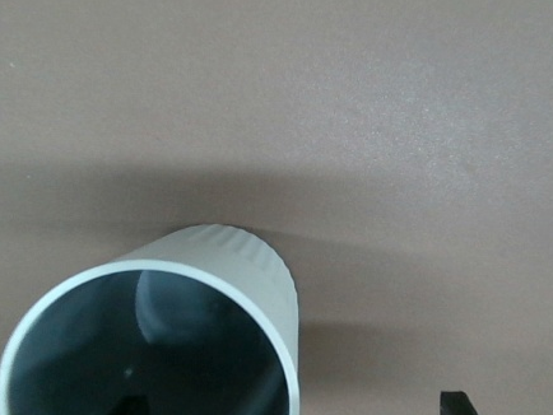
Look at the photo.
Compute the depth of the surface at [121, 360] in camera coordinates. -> 20.8 centimeters
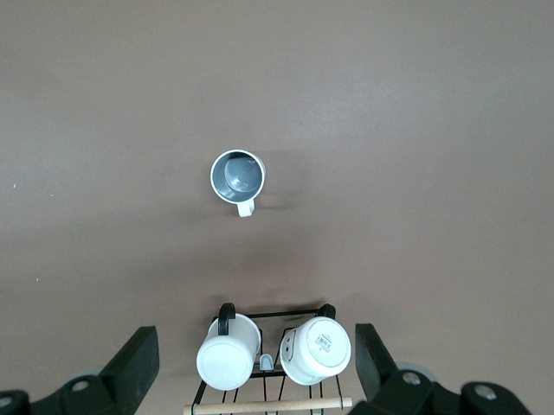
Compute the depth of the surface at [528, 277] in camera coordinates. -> 61.4 centimeters
